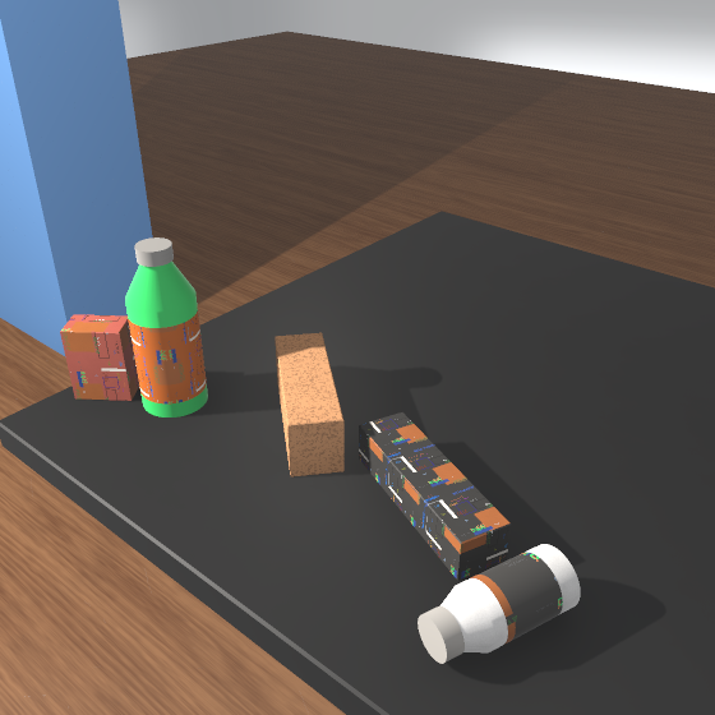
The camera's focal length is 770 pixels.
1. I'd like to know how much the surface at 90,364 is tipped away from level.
90°.
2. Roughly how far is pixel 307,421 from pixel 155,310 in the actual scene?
160 mm.
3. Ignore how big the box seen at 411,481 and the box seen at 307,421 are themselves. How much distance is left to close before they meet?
14 mm.
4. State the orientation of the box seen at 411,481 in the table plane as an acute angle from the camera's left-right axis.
63°.
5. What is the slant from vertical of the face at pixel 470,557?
0°.
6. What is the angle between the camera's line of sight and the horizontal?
31°.
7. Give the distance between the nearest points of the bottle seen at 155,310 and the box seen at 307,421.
66 mm.
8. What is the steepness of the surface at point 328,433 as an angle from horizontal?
90°.
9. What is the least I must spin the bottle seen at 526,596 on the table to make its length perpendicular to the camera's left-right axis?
60°.
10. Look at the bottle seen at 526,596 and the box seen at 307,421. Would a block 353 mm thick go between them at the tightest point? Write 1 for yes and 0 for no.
0
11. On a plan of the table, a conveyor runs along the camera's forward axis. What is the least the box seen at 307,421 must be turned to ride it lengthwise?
9°.
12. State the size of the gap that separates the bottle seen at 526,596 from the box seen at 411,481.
20 mm.
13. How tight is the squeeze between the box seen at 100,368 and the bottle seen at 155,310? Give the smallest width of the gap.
10 mm.
